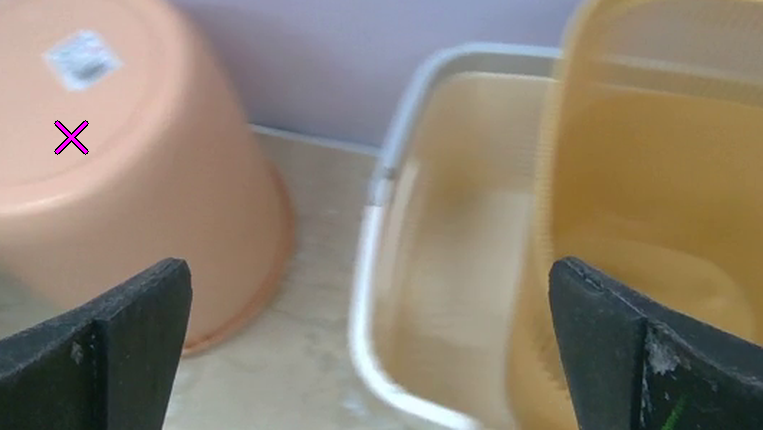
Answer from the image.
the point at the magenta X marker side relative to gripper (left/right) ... left
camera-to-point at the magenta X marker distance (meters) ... 0.364
